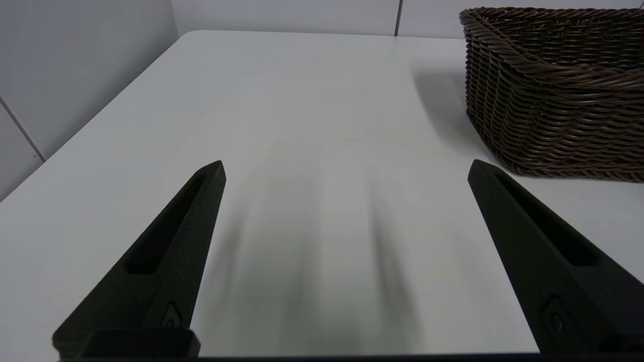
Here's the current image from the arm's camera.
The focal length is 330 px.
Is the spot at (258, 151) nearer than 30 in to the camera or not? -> Yes
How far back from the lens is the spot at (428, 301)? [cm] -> 19.9 cm, roughly.
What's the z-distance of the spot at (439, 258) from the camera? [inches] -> That's 8.8 in.
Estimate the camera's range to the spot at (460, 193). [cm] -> 27.5 cm or so.
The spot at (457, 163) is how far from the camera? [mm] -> Approximately 309 mm.
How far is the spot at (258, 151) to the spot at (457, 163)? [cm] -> Around 19.1 cm, point to point.
